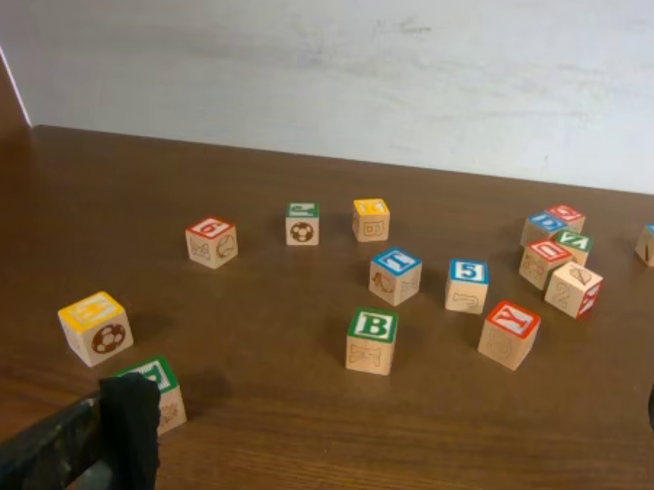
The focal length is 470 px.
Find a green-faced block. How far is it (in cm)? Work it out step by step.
Location: (371, 325)
Opposite edges: (351, 320), (396, 328)
Span in pixels = √((396 − 351)² + (328 − 320)²) = 46 px
Real span ≈ 3.0 cm
Depth = focal length × real span / span in pixels = 470 × 3.0 / 46 = 30.7 cm
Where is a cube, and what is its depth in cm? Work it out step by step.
Location: (94, 322)
Opposite edges: (83, 300), (111, 356)
Span in pixels = √((111 − 83)² + (356 − 300)²) = 63 px
Real span ≈ 4.1 cm
Depth = focal length × real span / span in pixels = 470 × 4.1 / 63 = 30.6 cm
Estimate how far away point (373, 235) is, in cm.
45.9
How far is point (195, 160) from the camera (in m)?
0.596
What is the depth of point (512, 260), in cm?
45.5
